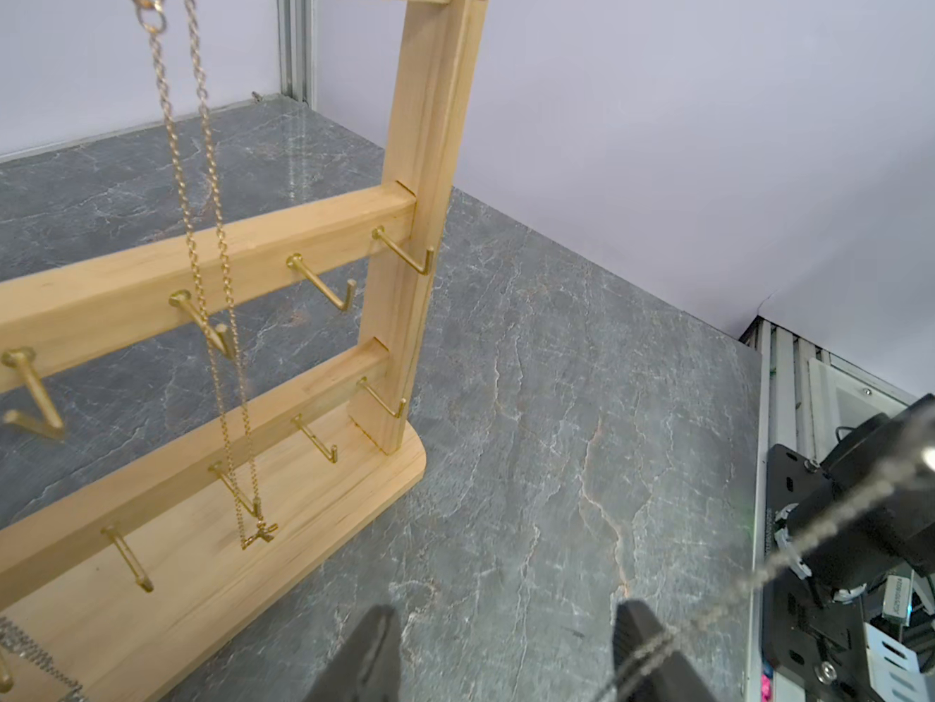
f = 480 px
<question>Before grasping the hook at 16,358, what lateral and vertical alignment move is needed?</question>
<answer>13 cm left and 3 cm up should do it.</answer>
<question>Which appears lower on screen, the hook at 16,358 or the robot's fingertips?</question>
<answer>The robot's fingertips are lower in the 2D image.</answer>
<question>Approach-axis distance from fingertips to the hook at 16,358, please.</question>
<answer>About 5 cm.</answer>
